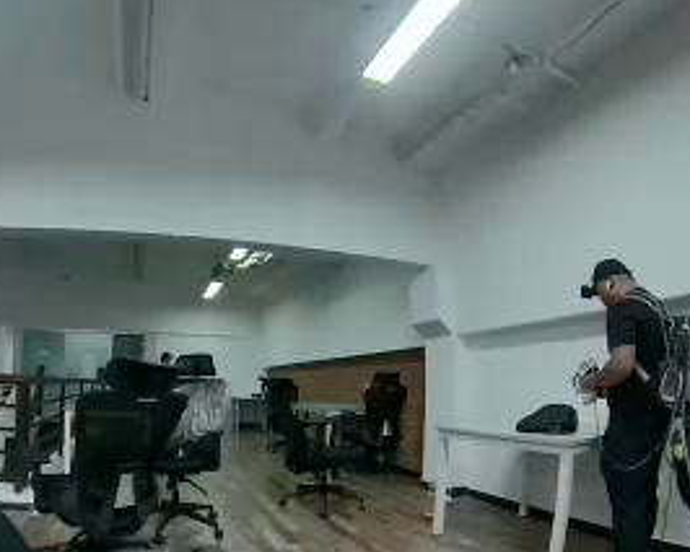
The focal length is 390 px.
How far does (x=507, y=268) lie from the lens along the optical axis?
3.562 metres

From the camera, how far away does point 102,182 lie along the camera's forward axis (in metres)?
2.820

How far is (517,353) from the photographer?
11.334 feet

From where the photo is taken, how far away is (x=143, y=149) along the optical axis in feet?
10.036

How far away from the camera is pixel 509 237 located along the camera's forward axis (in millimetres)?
3565

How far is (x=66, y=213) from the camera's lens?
2615 mm

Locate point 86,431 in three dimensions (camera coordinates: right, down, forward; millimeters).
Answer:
(-945, 576, 1168)

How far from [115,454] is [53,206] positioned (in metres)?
2.339

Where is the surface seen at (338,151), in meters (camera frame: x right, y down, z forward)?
(-0.028, -1.207, 3.969)

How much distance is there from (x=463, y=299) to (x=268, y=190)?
207.2cm

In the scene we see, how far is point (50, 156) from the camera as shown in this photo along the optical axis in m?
2.662

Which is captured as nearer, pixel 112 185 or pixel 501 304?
pixel 112 185

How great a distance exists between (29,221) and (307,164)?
250.6cm

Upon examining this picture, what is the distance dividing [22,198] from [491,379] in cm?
435.1

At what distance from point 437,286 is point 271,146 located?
204.4cm

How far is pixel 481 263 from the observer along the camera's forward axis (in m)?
3.809

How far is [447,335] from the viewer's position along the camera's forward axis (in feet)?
13.336

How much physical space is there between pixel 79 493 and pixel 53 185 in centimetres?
258.7

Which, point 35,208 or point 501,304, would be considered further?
point 501,304

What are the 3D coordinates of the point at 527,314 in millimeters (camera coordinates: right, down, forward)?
(1492, 270, 3320)
